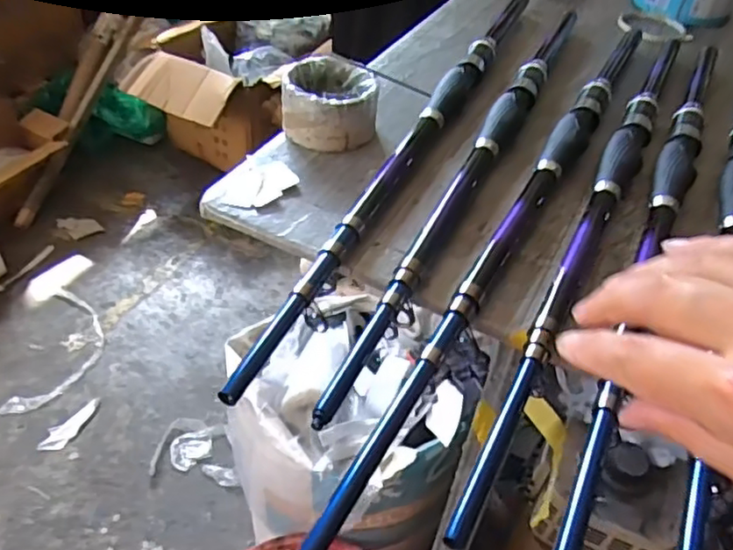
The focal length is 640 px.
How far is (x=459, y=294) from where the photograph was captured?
41.1cm

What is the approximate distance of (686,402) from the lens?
182mm

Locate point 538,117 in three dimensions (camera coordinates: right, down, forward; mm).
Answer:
(169, -154, 624)

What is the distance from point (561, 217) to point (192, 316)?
3.686 feet

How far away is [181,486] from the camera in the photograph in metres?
1.164

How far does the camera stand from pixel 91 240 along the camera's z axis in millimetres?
1632

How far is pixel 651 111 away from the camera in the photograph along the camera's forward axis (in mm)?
597

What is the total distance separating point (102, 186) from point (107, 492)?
0.912 metres

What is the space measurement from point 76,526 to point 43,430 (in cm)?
22.1

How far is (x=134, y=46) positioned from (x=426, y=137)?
1.637m

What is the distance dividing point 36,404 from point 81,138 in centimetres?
89.2

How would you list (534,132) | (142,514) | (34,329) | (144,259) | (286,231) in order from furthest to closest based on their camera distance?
(144,259) → (34,329) → (142,514) → (534,132) → (286,231)

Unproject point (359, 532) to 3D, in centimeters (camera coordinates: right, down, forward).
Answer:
(-0.8, 33.1, 82.2)

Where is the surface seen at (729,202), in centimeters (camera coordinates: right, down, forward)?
(28.8, -5.8, 50.5)

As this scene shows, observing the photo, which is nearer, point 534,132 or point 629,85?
point 534,132

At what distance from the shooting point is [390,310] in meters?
0.401

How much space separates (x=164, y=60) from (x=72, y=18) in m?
0.444

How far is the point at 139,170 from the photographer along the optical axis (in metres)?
1.826

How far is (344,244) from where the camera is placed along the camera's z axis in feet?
1.467

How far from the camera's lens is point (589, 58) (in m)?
0.721

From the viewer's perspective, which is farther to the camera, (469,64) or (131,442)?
(131,442)

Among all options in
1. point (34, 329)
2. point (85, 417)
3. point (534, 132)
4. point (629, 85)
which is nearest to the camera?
point (534, 132)

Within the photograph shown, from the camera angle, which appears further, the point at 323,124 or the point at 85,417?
the point at 85,417
